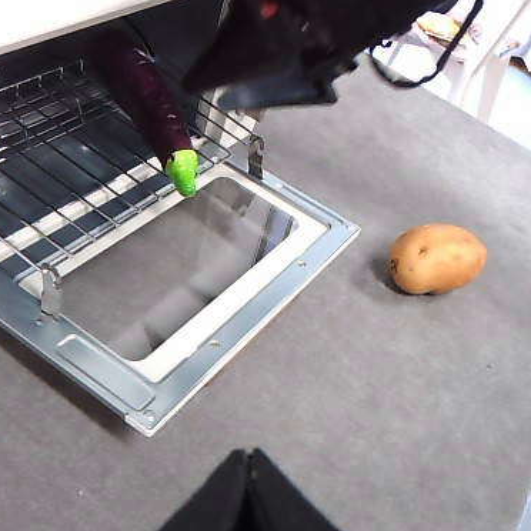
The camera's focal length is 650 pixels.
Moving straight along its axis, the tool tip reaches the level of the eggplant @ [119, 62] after 41.0 centimeters.
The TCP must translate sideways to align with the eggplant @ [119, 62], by 9.4 centimeters left.
